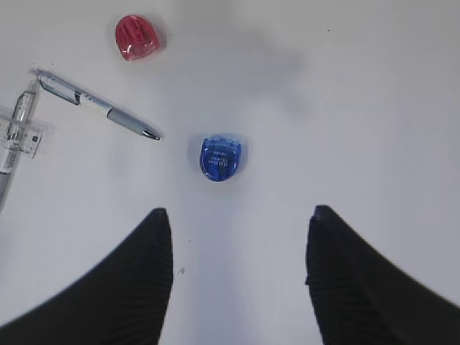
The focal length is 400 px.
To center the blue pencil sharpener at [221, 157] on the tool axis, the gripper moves 1 cm left and 10 cm down.
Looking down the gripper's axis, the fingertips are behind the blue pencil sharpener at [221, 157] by 23 cm.
